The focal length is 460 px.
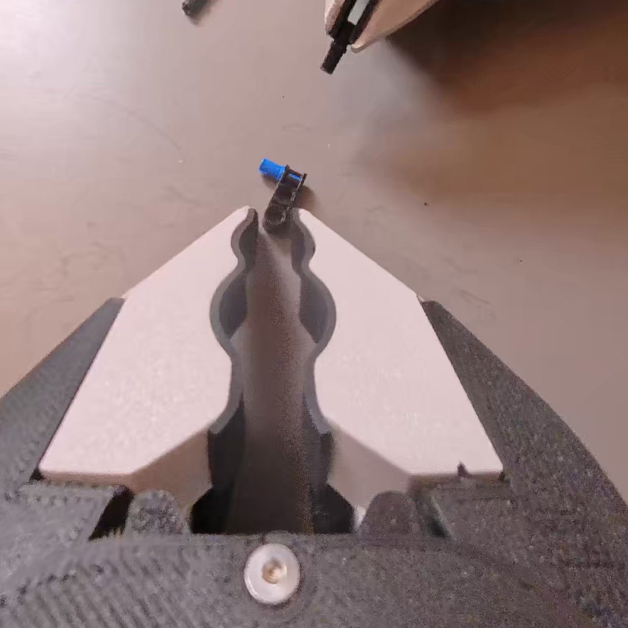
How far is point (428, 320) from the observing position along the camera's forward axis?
9.3 centimetres

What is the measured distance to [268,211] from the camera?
0.501 ft

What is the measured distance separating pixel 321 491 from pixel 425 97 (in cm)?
14.6

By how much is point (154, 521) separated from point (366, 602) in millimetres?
26

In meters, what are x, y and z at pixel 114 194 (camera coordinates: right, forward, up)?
(-0.067, 0.144, 0.040)

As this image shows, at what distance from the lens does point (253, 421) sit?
14.6 cm

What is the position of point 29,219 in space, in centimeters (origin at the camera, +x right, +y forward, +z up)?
(-9.1, 13.7, 3.0)

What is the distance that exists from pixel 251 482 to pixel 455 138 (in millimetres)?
142

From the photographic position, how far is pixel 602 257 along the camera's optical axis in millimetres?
182

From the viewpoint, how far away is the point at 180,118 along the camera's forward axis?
0.153m

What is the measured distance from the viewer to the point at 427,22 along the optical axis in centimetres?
18.1

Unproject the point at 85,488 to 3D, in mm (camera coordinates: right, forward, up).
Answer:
(-31, 64, -23)

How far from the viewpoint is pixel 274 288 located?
153 mm

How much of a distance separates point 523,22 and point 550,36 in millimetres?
13

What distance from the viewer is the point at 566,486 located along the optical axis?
69 mm

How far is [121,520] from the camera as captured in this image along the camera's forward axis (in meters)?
0.064
